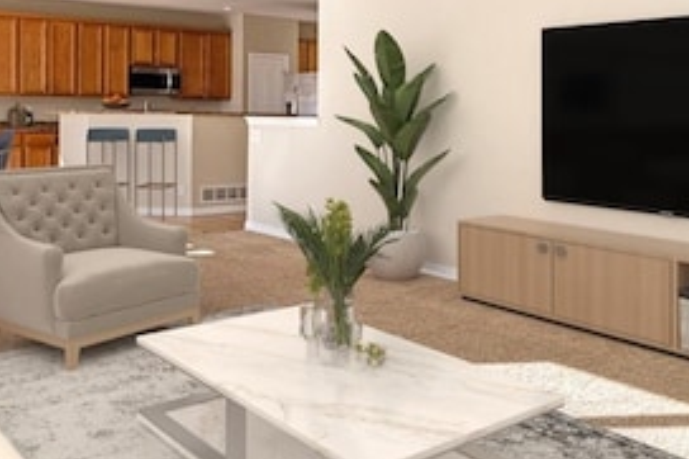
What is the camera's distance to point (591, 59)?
4593mm

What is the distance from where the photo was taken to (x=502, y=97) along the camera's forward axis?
529cm

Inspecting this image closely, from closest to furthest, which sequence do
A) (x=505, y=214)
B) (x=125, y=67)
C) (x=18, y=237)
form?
1. (x=18, y=237)
2. (x=505, y=214)
3. (x=125, y=67)

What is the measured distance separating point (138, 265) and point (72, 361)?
0.54 meters

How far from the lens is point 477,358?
13.1ft

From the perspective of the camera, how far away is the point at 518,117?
519 centimetres

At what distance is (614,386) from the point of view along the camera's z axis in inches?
141

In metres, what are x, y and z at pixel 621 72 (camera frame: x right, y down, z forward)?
(1.56, -0.89, 4.43)

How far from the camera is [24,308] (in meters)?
4.00

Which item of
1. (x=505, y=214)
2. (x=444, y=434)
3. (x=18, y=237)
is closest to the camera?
(x=444, y=434)

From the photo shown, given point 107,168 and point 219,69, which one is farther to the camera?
point 219,69

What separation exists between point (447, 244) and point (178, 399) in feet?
9.34

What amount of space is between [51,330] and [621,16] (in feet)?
11.2

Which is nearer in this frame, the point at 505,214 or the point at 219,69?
the point at 505,214

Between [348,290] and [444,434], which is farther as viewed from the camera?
[348,290]

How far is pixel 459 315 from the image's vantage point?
477 centimetres

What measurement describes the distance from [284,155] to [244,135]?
1.90 meters

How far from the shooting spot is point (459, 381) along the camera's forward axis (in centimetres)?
255

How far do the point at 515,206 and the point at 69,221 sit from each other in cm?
271

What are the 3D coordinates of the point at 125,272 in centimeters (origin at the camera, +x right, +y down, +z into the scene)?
(-105, 19, 404)

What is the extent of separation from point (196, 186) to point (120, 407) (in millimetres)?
5848

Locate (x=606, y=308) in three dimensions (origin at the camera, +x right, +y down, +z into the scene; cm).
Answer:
(136, 39, 422)

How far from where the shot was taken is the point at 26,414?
132 inches
